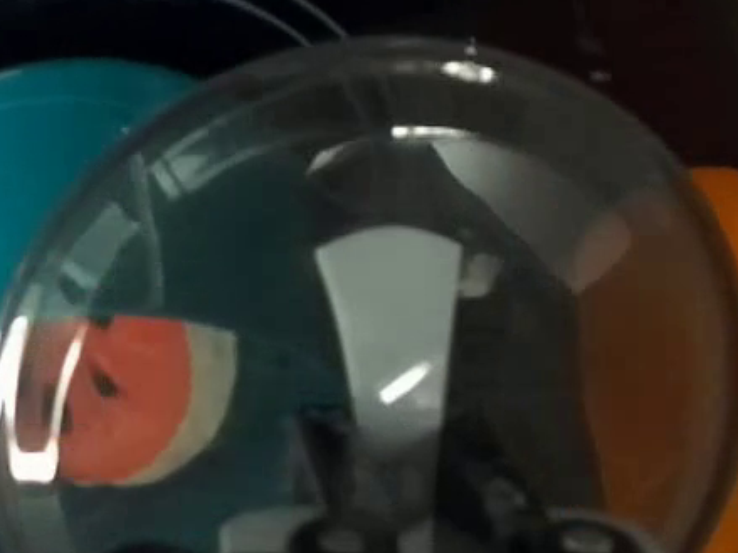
Q1. Based on this photo, what's the distance between the surface at x=432, y=474 and the surface at x=424, y=261 in cm? Answer in JSON.
A1. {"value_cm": 2.8}

Q2. Estimate the camera's range to the surface at x=367, y=407. Answer in cm. Answer in JSON.
A2. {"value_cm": 16.2}

Q3. Work out how far the surface at x=424, y=261 is from the camera's viewpoint. Answer in cm. Answer in JSON.
A3. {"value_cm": 16.5}

Q4. 6.8 centimetres — is the surface at x=432, y=474 closer than that to the camera? Answer in JSON.
A4. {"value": false}

Q5. 42 centimetres: is the surface at x=471, y=394 farther than that from the camera? Answer in JSON.
A5. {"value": false}

